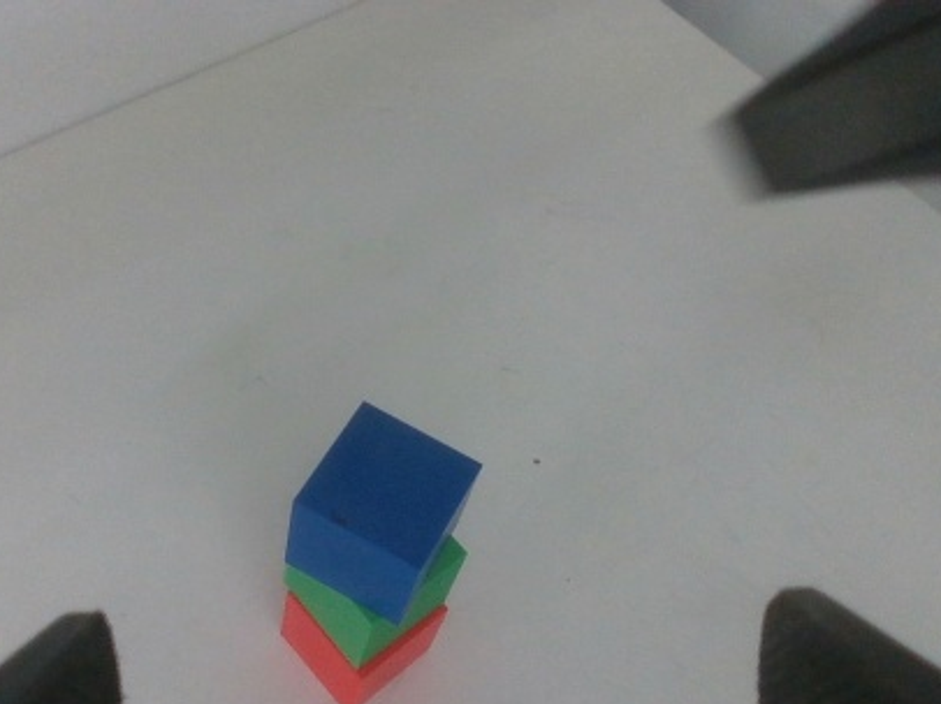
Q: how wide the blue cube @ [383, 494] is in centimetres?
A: 5.1
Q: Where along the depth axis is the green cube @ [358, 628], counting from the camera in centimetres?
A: 40.1
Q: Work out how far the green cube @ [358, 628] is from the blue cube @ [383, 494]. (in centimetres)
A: 6.3
